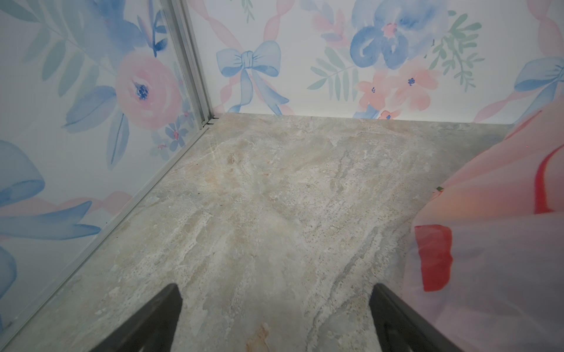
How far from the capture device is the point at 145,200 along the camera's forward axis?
264mm

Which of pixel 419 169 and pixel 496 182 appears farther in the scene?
pixel 419 169

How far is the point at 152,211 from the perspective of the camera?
25.0cm

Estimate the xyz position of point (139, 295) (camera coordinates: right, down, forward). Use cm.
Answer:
(-12.4, 9.7, 17.7)

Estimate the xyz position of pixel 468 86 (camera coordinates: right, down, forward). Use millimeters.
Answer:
(360, -166, 371)

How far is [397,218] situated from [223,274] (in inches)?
7.67

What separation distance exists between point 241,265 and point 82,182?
24.8 cm

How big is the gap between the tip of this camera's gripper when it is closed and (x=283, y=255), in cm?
10.6

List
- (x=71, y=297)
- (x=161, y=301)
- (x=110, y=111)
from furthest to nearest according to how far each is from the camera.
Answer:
(x=110, y=111)
(x=71, y=297)
(x=161, y=301)

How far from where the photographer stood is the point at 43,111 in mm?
219

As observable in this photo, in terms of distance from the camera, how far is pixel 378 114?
43.0cm

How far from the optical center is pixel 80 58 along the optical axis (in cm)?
24.8

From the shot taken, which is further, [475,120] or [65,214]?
[475,120]

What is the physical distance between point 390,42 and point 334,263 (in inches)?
15.06

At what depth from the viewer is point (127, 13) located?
302 millimetres

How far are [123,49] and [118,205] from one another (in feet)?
0.743

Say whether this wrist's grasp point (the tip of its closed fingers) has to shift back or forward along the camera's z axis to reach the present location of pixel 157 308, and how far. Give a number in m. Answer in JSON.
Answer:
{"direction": "back", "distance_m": 0.018}

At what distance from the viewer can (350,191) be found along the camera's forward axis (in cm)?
25.7

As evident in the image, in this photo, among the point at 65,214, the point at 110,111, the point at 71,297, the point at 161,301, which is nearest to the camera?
the point at 161,301

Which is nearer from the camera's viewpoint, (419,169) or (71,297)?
(71,297)

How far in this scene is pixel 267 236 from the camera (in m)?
0.215

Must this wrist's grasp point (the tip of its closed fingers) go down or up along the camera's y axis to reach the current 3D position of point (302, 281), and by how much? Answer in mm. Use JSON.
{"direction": "down", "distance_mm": 35}

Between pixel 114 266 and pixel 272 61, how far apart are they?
0.410m

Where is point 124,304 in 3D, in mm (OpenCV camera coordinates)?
(-134, 101, 172)

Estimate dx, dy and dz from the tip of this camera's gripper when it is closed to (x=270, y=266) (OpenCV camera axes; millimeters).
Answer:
(-6, 27, 96)

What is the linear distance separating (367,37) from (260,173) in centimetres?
31.0

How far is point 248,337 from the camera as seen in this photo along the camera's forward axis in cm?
15.1
